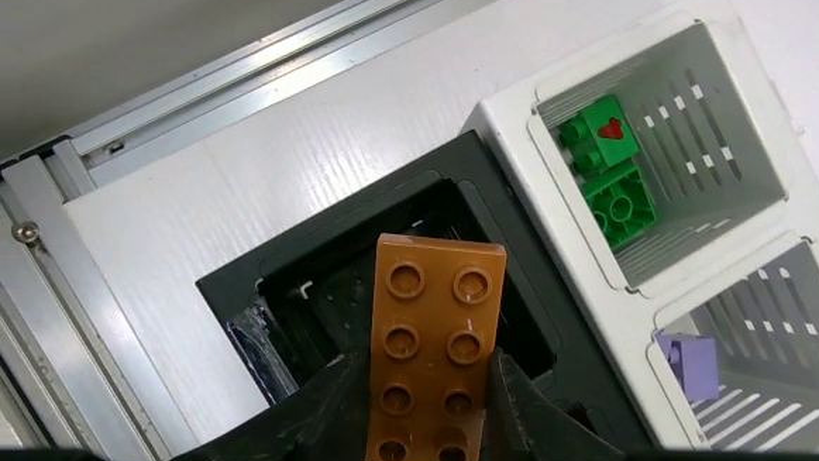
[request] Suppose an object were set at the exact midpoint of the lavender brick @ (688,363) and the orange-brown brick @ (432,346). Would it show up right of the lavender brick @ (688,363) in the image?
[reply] no
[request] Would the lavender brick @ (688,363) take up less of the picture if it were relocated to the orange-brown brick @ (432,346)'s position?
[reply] no
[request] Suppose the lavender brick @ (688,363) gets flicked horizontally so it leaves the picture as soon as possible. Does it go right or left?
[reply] right
